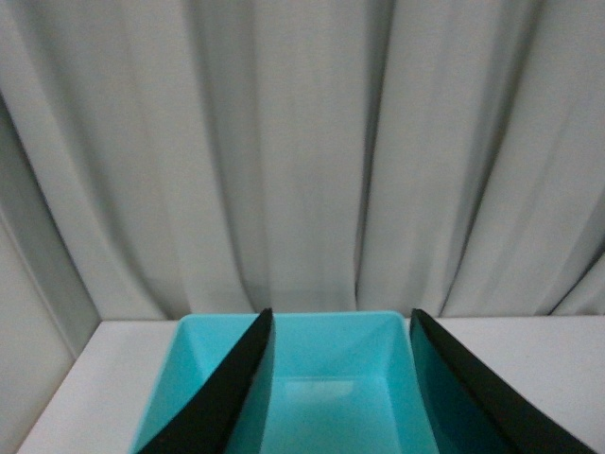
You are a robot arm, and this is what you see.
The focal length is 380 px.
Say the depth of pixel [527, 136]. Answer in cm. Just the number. 37.0
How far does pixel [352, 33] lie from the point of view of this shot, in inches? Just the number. 12.3
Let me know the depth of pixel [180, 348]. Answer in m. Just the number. 0.394
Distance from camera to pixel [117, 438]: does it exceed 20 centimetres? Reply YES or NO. YES
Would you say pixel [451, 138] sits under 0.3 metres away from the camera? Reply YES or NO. NO
